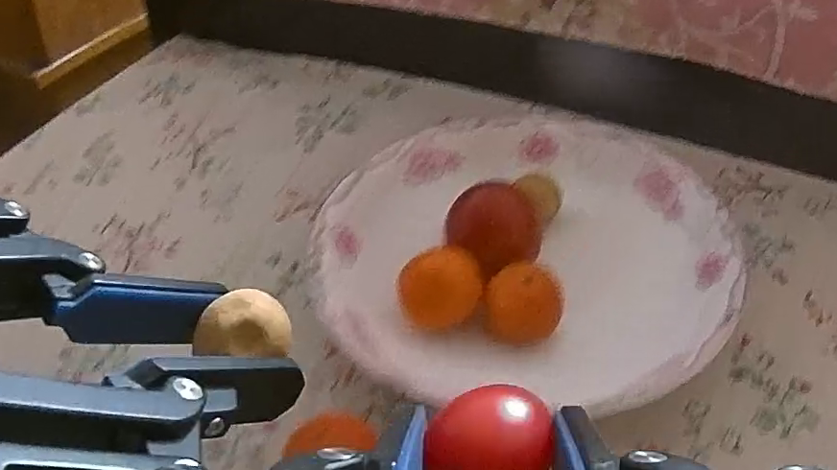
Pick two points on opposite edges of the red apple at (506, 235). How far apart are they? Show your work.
Real size ≈ 4.1 cm
Opposite edges: (459, 196), (534, 259)
Apparent size = √((534 − 459)² + (259 − 196)²) = 98 px
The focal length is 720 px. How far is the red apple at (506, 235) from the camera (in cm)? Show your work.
Depth = focal length × real size / apparent size = 720 × 4.1 / 98 = 30.1 cm
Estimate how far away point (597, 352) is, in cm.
28.3
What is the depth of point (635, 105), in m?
0.40
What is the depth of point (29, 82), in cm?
76.3
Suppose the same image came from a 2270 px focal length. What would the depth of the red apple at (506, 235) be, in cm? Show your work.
Depth = focal length × real size / apparent size = 2270 × 4.1 / 98 = 95.0 cm
